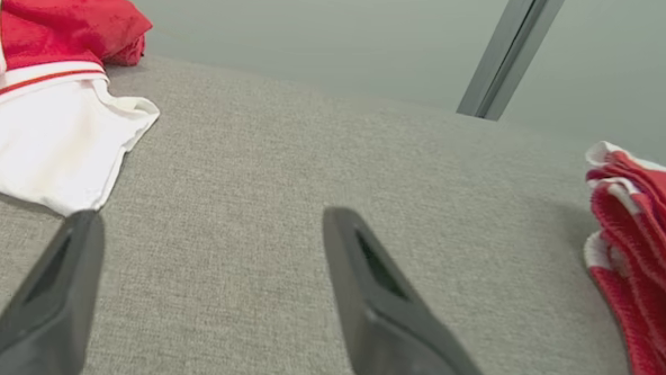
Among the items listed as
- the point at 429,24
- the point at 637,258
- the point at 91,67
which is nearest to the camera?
the point at 637,258

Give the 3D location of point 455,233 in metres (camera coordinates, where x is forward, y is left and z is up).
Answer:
(0.305, -0.062, -0.025)

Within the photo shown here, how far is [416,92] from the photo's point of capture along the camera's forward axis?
0.78m

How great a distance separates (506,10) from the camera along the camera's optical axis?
2.405 ft

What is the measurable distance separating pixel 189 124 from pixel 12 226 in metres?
0.13

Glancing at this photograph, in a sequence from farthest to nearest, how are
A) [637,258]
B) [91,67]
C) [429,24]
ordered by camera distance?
[429,24]
[91,67]
[637,258]

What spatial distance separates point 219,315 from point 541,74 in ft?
2.27

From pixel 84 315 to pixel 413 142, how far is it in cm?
33.3

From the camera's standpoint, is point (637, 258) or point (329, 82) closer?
point (637, 258)

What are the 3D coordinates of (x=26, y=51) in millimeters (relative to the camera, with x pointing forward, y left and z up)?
(306, 183, 82)

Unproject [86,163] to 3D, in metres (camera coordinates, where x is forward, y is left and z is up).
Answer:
(0.255, 0.120, 0.011)

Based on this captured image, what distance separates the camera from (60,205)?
8.99 inches

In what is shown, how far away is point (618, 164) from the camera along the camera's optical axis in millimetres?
313

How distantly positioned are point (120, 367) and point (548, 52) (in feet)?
2.39

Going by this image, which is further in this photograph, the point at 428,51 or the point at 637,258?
the point at 428,51

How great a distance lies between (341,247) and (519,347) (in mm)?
183

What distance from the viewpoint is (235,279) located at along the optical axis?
233mm

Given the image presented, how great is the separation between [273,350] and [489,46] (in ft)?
2.10

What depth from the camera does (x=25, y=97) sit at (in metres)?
0.29

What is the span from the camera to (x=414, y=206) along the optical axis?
0.32 m

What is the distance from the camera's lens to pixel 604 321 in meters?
0.28

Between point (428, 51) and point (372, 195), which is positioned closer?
point (372, 195)

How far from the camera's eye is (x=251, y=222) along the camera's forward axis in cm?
26.6
